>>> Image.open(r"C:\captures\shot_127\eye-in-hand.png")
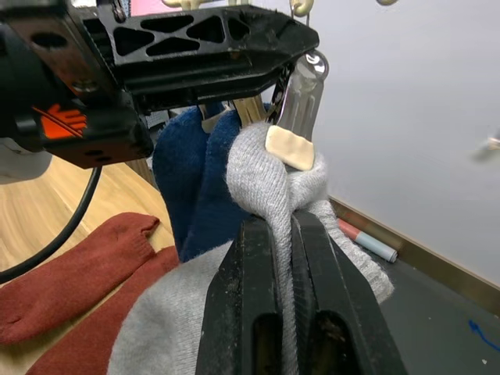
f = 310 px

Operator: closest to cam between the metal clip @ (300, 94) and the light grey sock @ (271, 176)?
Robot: The light grey sock
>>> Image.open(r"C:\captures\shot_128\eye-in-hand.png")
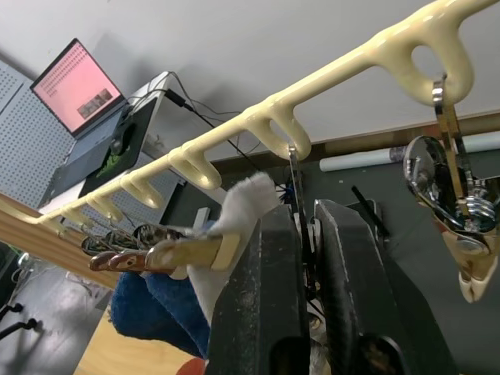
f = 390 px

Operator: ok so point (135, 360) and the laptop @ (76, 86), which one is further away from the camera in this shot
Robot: The laptop @ (76, 86)
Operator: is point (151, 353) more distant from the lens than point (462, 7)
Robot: Yes
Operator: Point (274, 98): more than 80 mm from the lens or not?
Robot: Yes
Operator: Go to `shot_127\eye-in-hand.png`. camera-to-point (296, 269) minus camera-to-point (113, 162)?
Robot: -40 mm
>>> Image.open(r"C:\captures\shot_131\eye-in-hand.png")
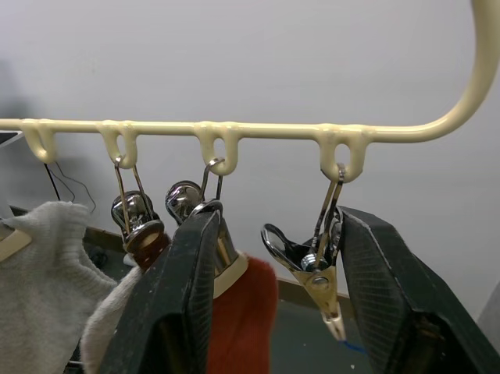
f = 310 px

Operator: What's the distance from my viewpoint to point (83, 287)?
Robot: 156 mm
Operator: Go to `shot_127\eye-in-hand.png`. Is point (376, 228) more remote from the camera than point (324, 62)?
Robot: Yes
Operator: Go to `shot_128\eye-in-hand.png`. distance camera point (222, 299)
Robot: 71 mm
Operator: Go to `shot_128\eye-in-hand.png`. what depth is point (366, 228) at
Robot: 82 mm
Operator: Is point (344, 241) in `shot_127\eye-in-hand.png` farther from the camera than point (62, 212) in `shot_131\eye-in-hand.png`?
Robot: No
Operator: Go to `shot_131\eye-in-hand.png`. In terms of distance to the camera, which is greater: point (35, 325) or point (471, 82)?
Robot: Point (35, 325)
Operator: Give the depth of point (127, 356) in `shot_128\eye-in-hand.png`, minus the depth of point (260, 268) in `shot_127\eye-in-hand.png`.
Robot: 483 mm
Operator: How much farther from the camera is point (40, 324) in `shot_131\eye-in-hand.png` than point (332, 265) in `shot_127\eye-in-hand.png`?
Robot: 76 mm
